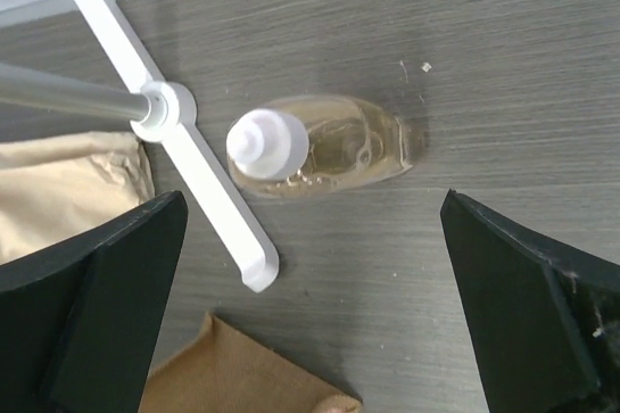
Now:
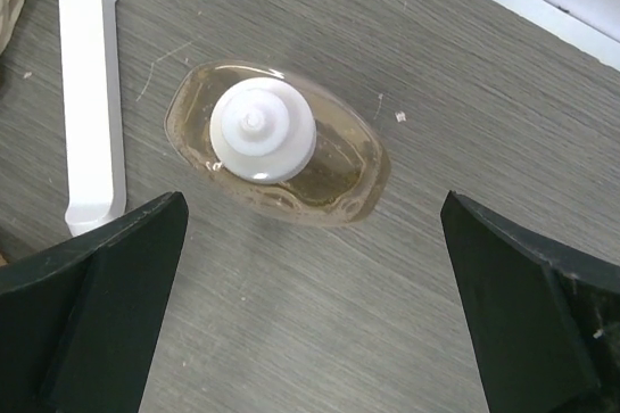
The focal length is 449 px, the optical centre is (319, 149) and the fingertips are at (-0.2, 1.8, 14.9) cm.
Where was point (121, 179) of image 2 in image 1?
[262, 236]
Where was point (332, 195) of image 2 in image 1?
[353, 157]
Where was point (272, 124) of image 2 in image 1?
[253, 137]
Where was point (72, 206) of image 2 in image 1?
[243, 273]
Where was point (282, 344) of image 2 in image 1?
[444, 294]
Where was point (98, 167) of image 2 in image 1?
[243, 237]
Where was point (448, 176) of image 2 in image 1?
[496, 85]
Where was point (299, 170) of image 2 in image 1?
[303, 155]
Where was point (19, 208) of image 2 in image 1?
[219, 293]
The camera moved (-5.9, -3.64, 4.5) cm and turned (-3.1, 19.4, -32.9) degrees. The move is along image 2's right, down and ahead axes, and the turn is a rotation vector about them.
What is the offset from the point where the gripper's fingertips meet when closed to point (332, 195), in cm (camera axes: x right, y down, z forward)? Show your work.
Same point in image 1: (353, 157)
Lens distortion: small
Corrected for the turn = (353, 157) rotated by (3.1, -19.4, 32.9) degrees = (203, 108)
Shift in x = 203 − 332 = -129 px
Pixels from centre = 203 − 319 = -116 px
Depth = (focal length × move right − pixels from centre × move ahead) ÷ shift = (449 × (-5.9) − (-116) × 4.5) ÷ (-129) = (-2649.1 − (-522)) ÷ (-129) = -2127.1 ÷ (-129) = 16.5 cm
Right of the camera = (x − centre x) × depth ÷ focal length = (332 − 319) × 16.5 ÷ 449 = 0.5 cm
Down from the camera = (y − centre y) × depth ÷ focal length = (195 − 149) × 16.5 ÷ 449 = 1.7 cm
From the fingertips = (right, down, depth) − fingertips = (0.5, 1.7, 16.5) − (-0.2, 1.8, 14.9) = (0.7, -0.1, 1.6) cm
Between the fingers? maybe
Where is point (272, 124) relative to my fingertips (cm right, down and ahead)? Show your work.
Same point in image 1: (253, 137)
Lens distortion: small
Corrected for the turn = (253, 137) rotated by (3.1, -19.4, 32.9) degrees = (119, 27)
Shift in x = 119 − 272 = -153 px
Pixels from centre = 119 − 319 = -200 px
Depth = (focal length × move right − pixels from centre × move ahead) ÷ shift = (449 × (-5.9) − (-200) × 4.5) ÷ (-153) = (-2649.1 − (-900)) ÷ (-153) = -1749.1 ÷ (-153) = 11.4 cm
Right of the camera = (x − centre x) × depth ÷ focal length = (272 − 319) × 11.4 ÷ 449 = -1.2 cm
Down from the camera = (y − centre y) × depth ÷ focal length = (124 − 149) × 11.4 ÷ 449 = -0.6 cm
From the fingertips = (right, down, depth) − fingertips = (-1.2, -0.6, 11.4) − (-0.2, 1.8, 14.9) = (-1.0, -2.4, -3.5) cm
Between the fingers? no
